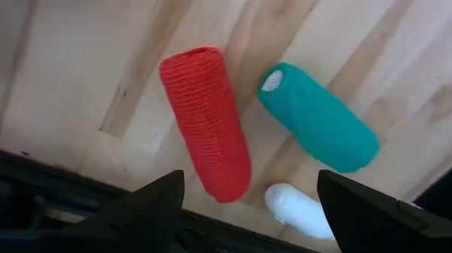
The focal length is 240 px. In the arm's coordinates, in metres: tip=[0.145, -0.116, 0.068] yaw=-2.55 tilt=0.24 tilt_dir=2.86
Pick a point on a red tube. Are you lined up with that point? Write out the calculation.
Red tube: at (206, 119)
Spot straight below the gripper: (236, 130)
Error right in the picture ≈ -0.018 m
Error up in the picture ≈ 0.009 m
Picture right, in the arm's axes = (cos(yaw), sin(yaw)) = (cos(-2.55), sin(-2.55)) = (-0.830, -0.558)
Picture up, in the arm's axes = (-sin(yaw), cos(yaw)) = (0.558, -0.830)
Move = error right × picture right + error up × picture up = -0.018 × (-0.830, -0.558) + 0.009 × (0.558, -0.830) = (0.020, 0.003) m
New position = tip + move = (0.145, -0.116) + (0.020, 0.003) = (0.165, -0.113) m
Length of the move = √(0.020² + 0.003²) = 0.02022 m
Lined up (within 0.02 m)? 0.02022 ≥ 0.02, so no
